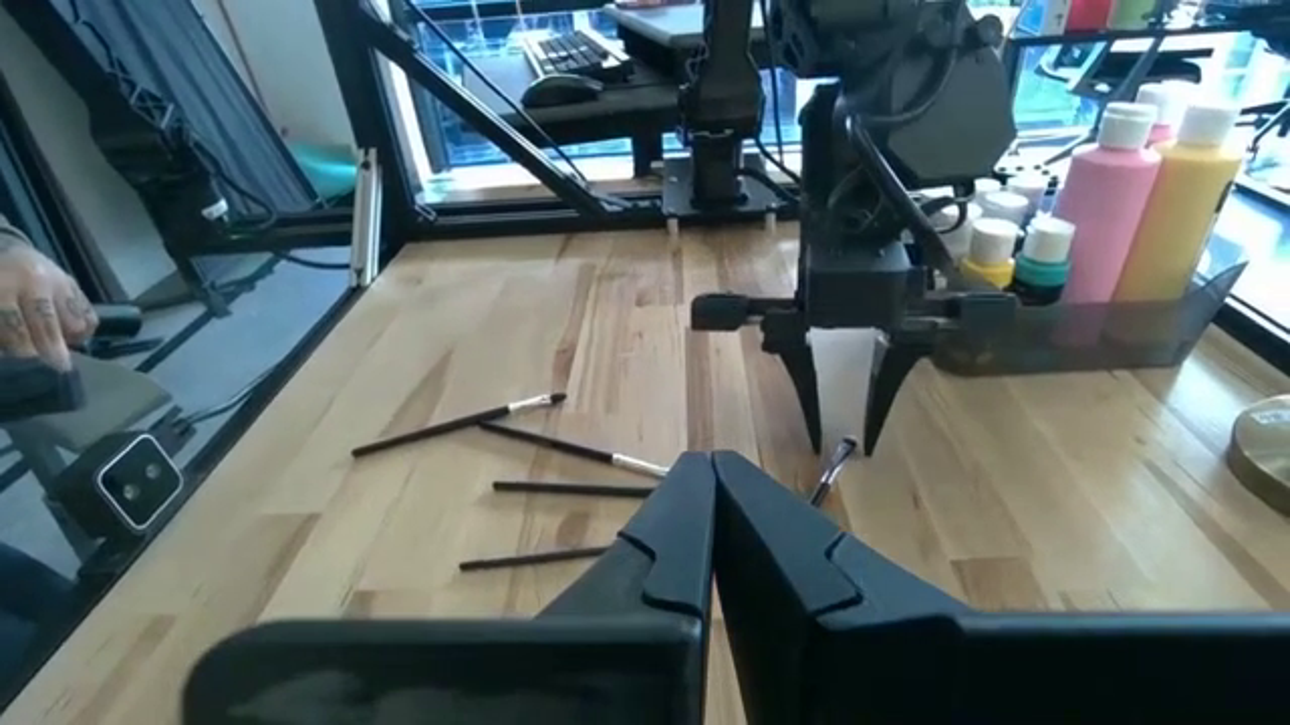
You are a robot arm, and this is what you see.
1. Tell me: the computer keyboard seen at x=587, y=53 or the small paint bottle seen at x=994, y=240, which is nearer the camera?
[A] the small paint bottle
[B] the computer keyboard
[A] the small paint bottle
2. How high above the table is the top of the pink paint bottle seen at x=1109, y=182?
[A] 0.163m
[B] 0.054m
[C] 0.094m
[A] 0.163m
